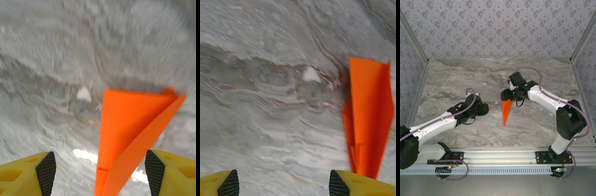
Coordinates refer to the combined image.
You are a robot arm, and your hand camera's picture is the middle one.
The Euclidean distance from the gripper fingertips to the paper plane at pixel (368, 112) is 16.8 cm.
